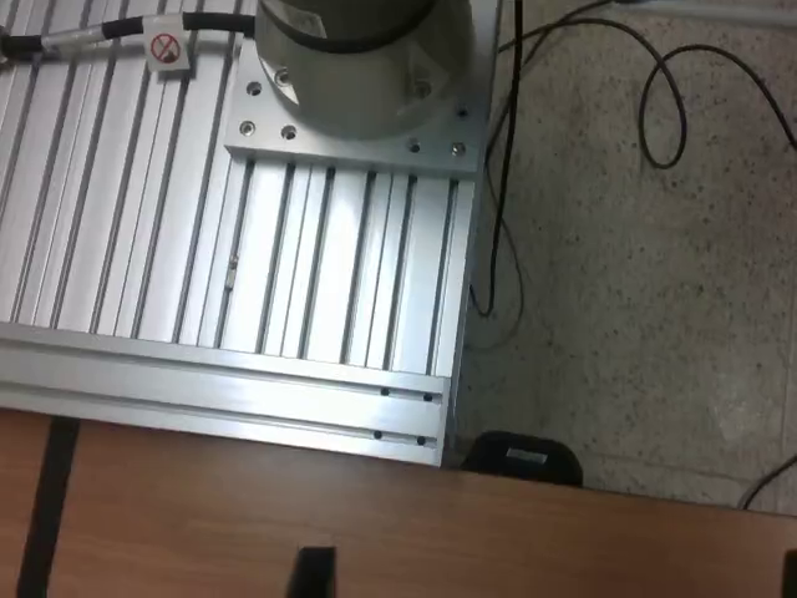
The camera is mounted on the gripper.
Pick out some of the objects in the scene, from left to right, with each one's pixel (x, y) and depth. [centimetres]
black cable: [25, 44]; 59.1 cm
black plastic object: [511, 455]; 86.2 cm
black cable: [514, 329]; 132.9 cm
black cable: [746, 500]; 124.3 cm

